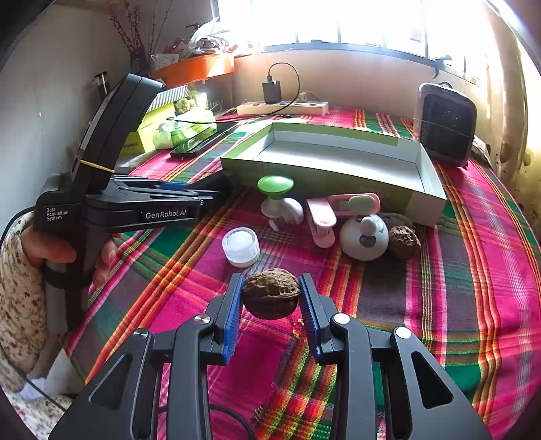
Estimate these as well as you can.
Between the spot at pixel (134,120) and the spot at pixel (196,289), the one lying at greater depth is the spot at pixel (196,289).
The spot at pixel (191,233) appears at a camera distance of 0.192 m.
The range offset of the spot at pixel (298,127) beyond the spot at pixel (108,304) is 0.164 m.
From the camera's viewpoint, the closer of the spot at pixel (310,130) and the spot at pixel (307,301) is the spot at pixel (307,301).
